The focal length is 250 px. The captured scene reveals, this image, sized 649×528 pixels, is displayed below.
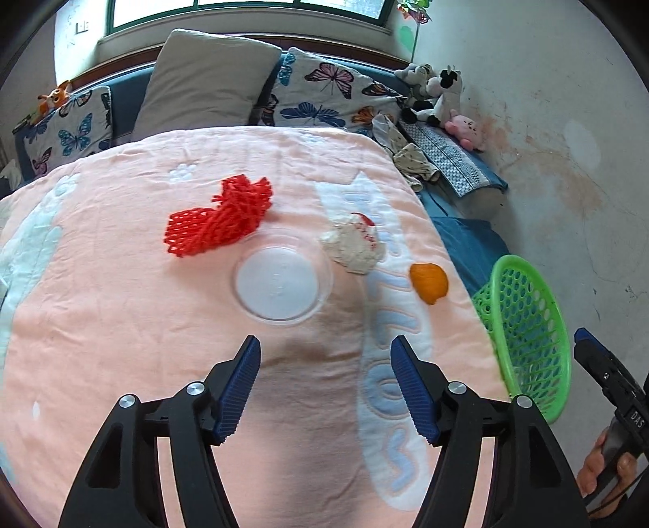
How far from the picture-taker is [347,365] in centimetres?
19.6

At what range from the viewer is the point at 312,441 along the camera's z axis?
157 mm

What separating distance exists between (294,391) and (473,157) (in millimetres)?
1122

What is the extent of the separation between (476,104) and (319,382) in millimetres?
1330

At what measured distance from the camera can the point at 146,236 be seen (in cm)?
21.7

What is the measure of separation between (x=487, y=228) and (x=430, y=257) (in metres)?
0.851

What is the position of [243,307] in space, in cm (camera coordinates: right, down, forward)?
(-6.7, 2.6, 20.3)

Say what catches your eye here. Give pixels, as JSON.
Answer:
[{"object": "pink quilt", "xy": [101, 325]}, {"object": "clear plastic lid", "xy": [281, 280]}]

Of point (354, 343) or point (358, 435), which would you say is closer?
point (358, 435)

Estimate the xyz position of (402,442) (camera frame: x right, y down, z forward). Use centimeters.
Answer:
(6.6, 13.8, 16.7)

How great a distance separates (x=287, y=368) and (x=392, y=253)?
0.171 m

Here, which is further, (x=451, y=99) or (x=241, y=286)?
(x=451, y=99)

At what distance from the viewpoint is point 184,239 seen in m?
0.207

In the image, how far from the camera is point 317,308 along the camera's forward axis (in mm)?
218

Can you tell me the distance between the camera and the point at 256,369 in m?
0.109

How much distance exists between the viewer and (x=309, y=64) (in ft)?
2.437

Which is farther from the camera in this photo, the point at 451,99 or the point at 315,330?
the point at 451,99

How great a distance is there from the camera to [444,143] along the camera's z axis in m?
0.882
